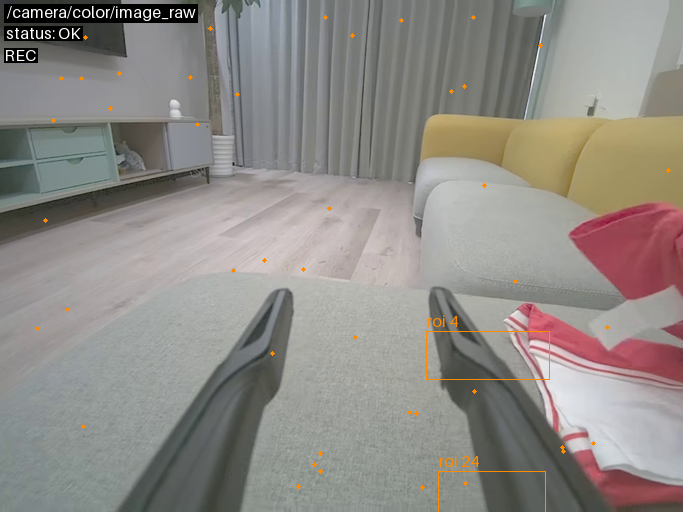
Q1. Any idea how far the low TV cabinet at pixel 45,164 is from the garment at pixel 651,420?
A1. Roughly 2.16m in a straight line.

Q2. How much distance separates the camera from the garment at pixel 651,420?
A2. The garment at pixel 651,420 sits about 0.22m away.

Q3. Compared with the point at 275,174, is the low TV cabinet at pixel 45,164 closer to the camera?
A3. yep

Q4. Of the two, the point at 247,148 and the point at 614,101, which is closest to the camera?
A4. The point at 614,101 is nearer.

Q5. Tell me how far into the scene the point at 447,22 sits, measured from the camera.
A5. About 3.13m.

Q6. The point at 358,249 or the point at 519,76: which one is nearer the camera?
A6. Closer: the point at 358,249

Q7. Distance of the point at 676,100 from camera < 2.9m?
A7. yep

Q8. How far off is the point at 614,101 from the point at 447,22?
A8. approx 1.97m

